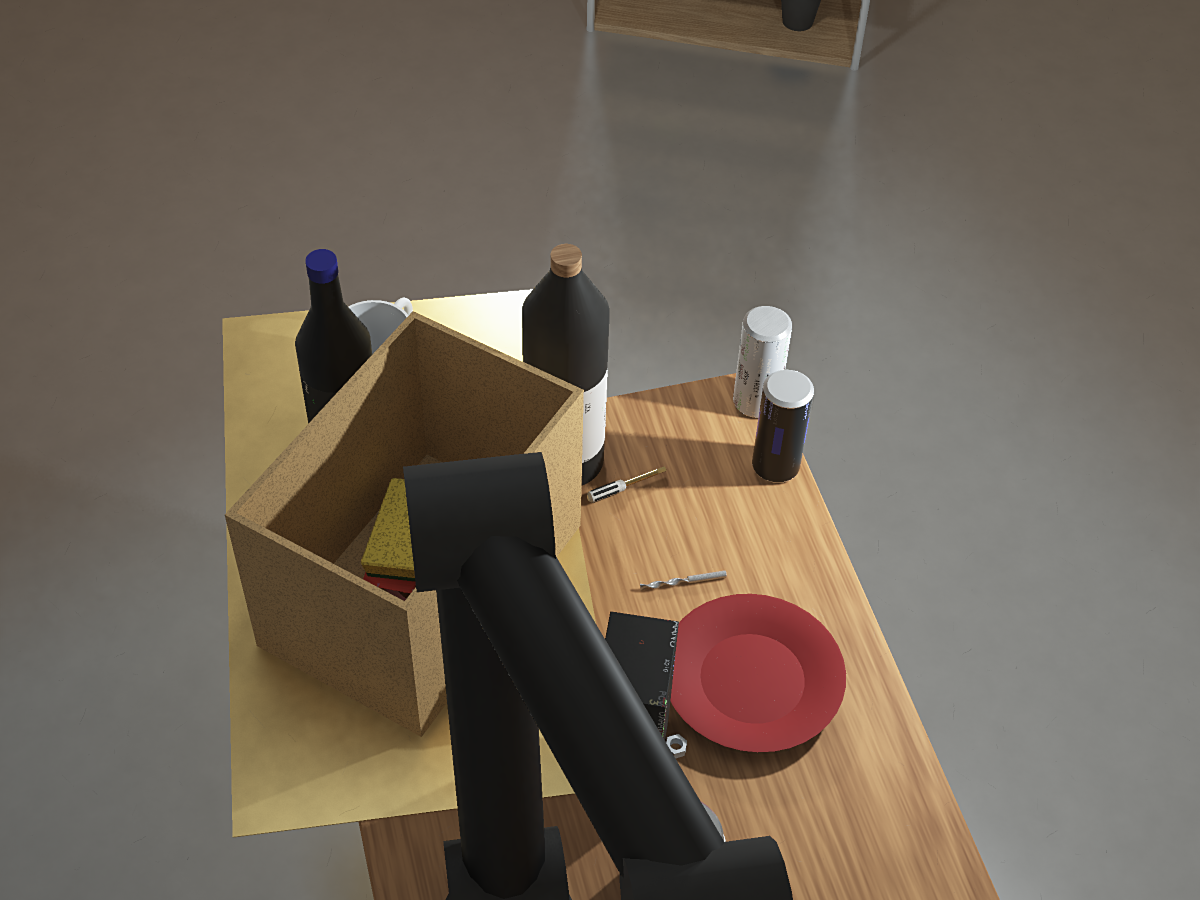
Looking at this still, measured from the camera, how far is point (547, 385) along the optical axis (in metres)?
1.665

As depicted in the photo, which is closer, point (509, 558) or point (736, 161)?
point (509, 558)

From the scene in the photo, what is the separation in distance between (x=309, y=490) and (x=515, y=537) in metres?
0.531

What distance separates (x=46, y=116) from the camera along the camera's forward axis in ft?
10.583

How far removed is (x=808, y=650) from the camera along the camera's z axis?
172.0cm

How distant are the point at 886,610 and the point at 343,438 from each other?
45.08 inches

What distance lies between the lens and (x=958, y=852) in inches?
62.78

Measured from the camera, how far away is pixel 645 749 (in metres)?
1.118

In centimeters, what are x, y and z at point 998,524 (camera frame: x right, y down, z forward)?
(62.3, 11.7, 266.9)

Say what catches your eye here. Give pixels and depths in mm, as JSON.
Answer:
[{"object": "nut", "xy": [679, 741], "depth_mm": 1656}]

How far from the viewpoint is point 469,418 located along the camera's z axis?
1.779m

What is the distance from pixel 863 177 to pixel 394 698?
6.054 ft

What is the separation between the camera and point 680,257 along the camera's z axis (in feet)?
9.929

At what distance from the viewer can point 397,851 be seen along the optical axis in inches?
62.29

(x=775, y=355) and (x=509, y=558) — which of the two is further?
(x=775, y=355)

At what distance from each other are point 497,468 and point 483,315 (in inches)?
33.04

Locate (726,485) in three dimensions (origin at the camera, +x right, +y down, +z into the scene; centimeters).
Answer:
(13.8, 3.9, 186.3)
